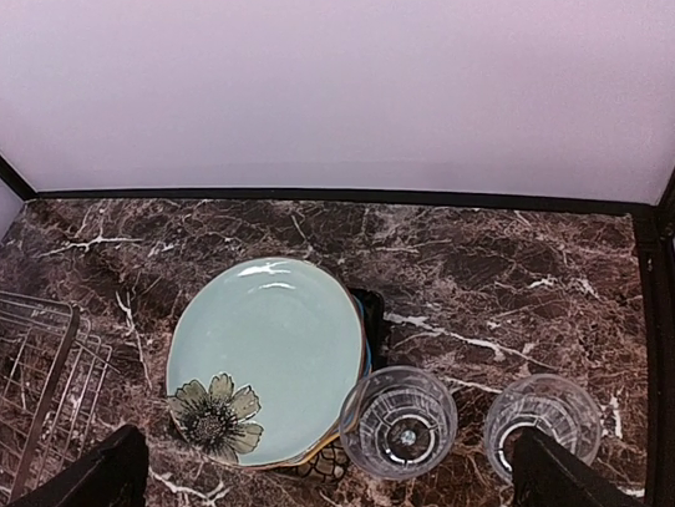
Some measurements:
Input: I'd like the distance from the camera to point (96,462).
Output: approximately 2.8 in
Input: What's the z-distance of point (24,85) from the camera?
Output: approximately 20.1 in
Input: Say the depth of point (597,203).
Output: approximately 17.3 in
Input: By what amount is point (402,188) deeper than point (414,308)?
Output: approximately 4.1 in
